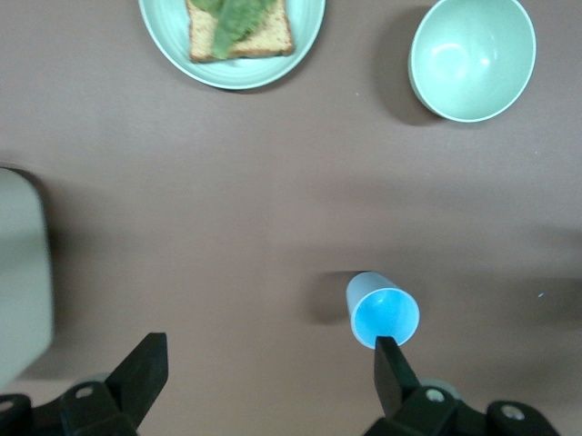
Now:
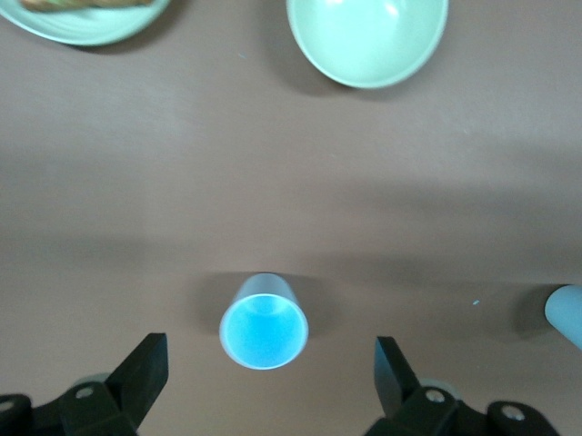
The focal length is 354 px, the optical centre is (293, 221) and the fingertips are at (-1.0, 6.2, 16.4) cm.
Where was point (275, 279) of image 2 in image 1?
[377, 276]
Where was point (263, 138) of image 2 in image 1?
[370, 159]
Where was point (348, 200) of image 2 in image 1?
[437, 209]
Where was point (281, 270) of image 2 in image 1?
[381, 269]
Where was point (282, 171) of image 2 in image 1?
[384, 186]
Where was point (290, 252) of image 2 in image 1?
[389, 253]
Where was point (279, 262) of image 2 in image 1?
[380, 263]
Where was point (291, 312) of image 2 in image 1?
[407, 302]
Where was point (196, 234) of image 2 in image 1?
[312, 240]
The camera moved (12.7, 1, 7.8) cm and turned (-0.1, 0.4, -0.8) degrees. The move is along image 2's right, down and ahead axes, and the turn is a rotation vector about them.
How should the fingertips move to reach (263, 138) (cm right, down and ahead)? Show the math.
Match in image 1: (370, 159)
Lens distortion: small
With the camera's turn undone = (370, 159) rotated by (0.1, -0.4, 0.8) degrees = (368, 160)
Disparity in x = 368 - 263 = 105 px
Pixels from centre = 368 - 293 = 75 px
Depth = (focal length × move right - pixels from centre × move ahead) / disparity = (354 × 12.7 - 75 × 7.8) / 105 = (4495.8 - 585) / 105 = 3910.8 / 105 = 37.2 cm
Right of the camera = (x - centre x) × depth / focal length = (263 - 293) × 37.2 / 354 = -3.2 cm
Down from the camera = (y - centre y) × depth / focal length = (138 - 221) × 37.2 / 354 = -8.7 cm
From the fingertips = (right, down, depth) - fingertips = (-3.2, -8.7, 37.2) - (-1.0, 6.2, 16.4) = (-2.2, -14.9, 20.8) cm
Between the fingers? no
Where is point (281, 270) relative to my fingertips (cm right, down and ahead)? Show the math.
Match in image 1: (381, 269)
Lens distortion: small
With the camera's turn undone = (381, 269) rotated by (0.1, -0.4, 0.8) degrees = (378, 269)
Disparity in x = 378 - 281 = 97 px
Pixels from centre = 378 - 293 = 85 px
Depth = (focal length × move right - pixels from centre × move ahead) / disparity = (354 × 12.7 - 85 × 7.8) / 97 = (4495.8 - 663) / 97 = 3832.8 / 97 = 39.5 cm
Right of the camera = (x - centre x) × depth / focal length = (281 - 293) × 39.5 / 354 = -1.3 cm
Down from the camera = (y - centre y) × depth / focal length = (270 - 221) × 39.5 / 354 = 5.5 cm
From the fingertips = (right, down, depth) - fingertips = (-1.3, 5.5, 39.5) - (-1.0, 6.2, 16.4) = (-0.3, -0.7, 23.1) cm
Between the fingers? no
